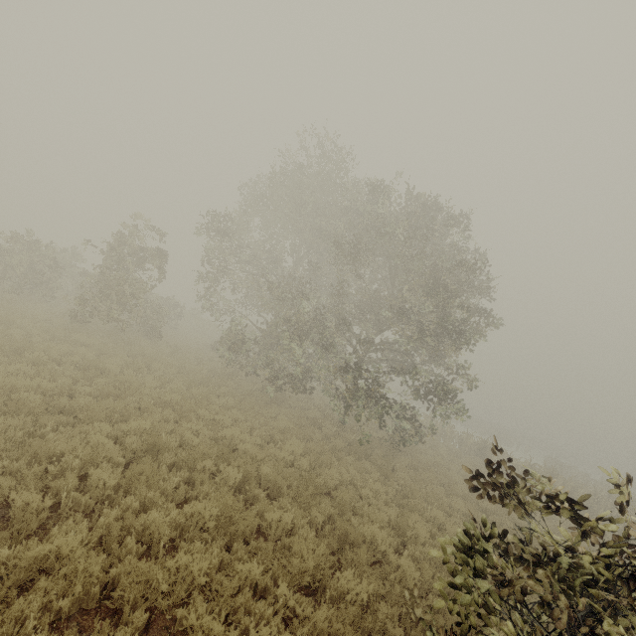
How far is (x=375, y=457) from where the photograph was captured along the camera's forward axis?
13625mm

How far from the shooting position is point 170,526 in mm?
5398

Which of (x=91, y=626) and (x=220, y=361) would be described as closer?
(x=91, y=626)

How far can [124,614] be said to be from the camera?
384 centimetres

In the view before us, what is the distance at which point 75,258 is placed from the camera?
23453 millimetres

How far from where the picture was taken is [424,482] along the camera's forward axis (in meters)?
12.7

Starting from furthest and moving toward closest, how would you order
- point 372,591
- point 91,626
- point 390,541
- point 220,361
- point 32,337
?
point 220,361, point 32,337, point 390,541, point 372,591, point 91,626

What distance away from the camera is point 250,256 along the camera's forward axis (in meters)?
19.8

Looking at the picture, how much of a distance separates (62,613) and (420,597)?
16.4ft

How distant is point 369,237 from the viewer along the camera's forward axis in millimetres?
15227

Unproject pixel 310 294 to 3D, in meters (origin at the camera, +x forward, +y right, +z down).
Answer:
(18.44, -0.43, -1.35)

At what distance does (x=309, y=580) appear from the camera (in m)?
5.28

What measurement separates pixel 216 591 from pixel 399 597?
10.7ft

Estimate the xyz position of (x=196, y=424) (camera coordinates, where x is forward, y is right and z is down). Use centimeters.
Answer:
(980, -375, 329)

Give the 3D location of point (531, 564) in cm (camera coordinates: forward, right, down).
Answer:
(374, 250, 290)

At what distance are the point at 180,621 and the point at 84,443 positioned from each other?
4.51 m

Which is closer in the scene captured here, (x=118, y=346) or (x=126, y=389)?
(x=126, y=389)

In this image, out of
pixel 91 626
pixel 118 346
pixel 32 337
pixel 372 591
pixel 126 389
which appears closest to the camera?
pixel 91 626

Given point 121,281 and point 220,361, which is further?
point 220,361

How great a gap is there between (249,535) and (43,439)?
4824 millimetres

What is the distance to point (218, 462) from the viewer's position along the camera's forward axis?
8.08 metres

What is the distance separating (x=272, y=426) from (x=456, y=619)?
8.15 meters

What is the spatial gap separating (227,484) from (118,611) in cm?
322
